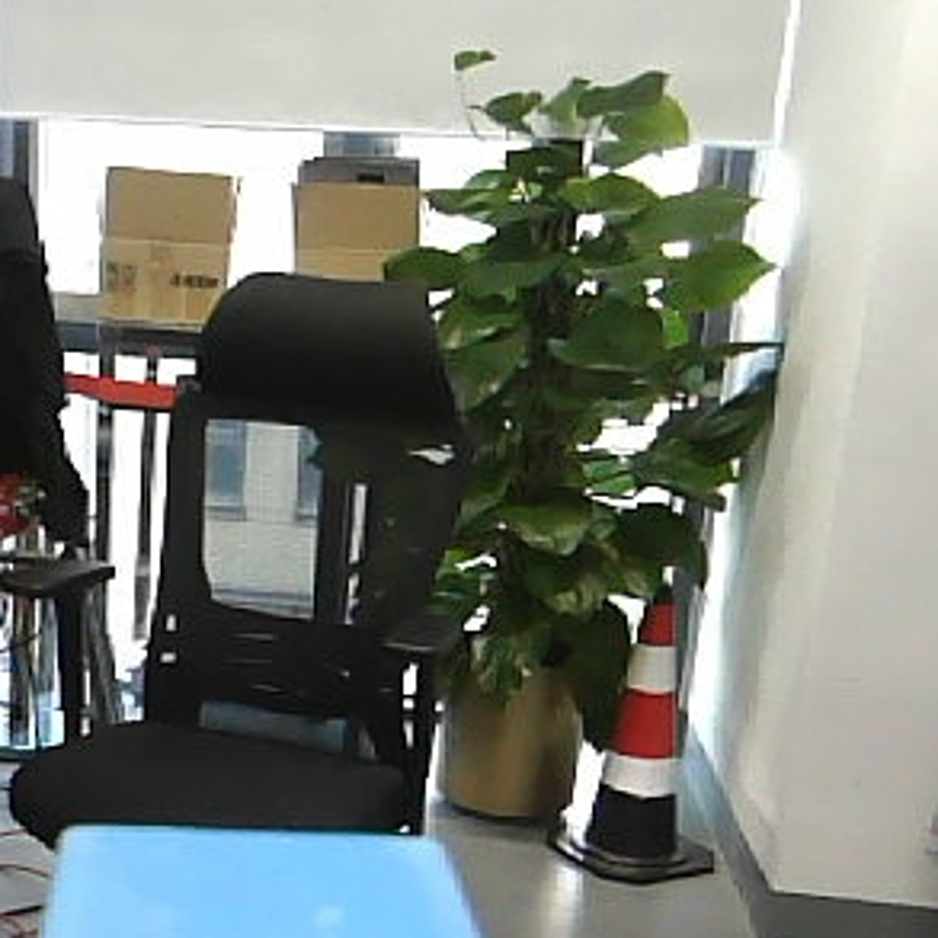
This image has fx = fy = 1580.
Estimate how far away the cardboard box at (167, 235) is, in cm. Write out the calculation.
True span ≈ 27.2 cm
Opposite edges: (161, 322), (172, 175)
Span in the image = √((172 - 161)² + (322 - 175)²) = 147 px
Depth = focal length × true span / span in the image = 1580 × 27.2 / 147 = 292.4 cm
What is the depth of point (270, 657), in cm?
237.8
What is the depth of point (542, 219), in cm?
287.0
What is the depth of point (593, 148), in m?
2.924
